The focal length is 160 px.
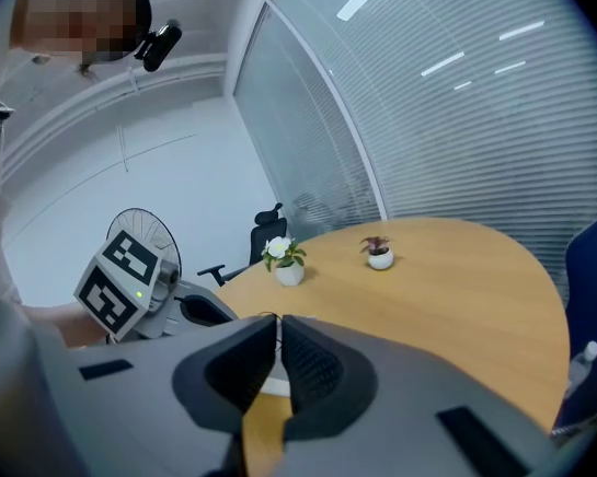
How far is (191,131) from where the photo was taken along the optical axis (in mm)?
1406

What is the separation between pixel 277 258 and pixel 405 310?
0.32 meters

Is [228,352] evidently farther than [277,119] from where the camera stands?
No

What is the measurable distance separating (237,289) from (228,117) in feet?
6.49

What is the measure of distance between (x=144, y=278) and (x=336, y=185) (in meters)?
1.01

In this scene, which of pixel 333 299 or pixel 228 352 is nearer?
pixel 228 352

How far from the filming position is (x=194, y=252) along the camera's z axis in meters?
1.46

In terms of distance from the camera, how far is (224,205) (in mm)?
1571

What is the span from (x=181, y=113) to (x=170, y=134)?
0.32 m

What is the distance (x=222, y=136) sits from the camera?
155.1 centimetres

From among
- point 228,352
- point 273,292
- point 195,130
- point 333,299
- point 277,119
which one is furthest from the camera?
point 195,130

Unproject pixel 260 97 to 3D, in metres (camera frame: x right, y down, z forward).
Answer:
(-0.303, -1.196, 1.111)

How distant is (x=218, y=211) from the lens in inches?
61.06

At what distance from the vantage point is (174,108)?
51.34 inches

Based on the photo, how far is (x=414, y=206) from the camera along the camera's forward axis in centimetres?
65.2

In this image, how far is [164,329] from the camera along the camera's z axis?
12.0cm

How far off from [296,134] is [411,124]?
29.73 inches

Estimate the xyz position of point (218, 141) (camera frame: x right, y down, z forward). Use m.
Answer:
(-0.871, -1.078, 1.533)

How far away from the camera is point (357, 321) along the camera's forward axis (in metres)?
0.28

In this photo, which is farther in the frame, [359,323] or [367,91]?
[367,91]

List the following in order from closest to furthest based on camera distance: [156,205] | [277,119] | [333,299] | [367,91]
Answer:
1. [333,299]
2. [367,91]
3. [277,119]
4. [156,205]

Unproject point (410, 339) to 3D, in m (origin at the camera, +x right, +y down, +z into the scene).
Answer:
(0.163, 0.146, 0.196)

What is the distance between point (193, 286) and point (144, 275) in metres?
0.09
